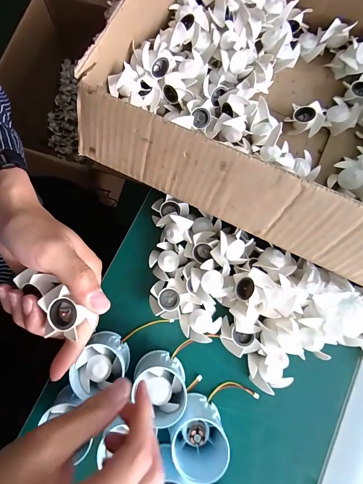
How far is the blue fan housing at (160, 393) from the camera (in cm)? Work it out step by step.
Edges: (159, 350), (159, 429)
Actual size ≈ 8.1 cm
Size in pixels = 429 - 350 = 79 px
Focal length ≈ 270 px
Distance = focal length * actual size / size in pixels = 270 * 8.1 / 79 = 27.7 cm
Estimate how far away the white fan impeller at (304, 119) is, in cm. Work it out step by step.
Edges: (284, 119), (325, 119)
Actual size ≈ 5.0 cm
Size in pixels = 325 - 284 = 41 px
Distance = focal length * actual size / size in pixels = 270 * 5.0 / 41 = 32.9 cm
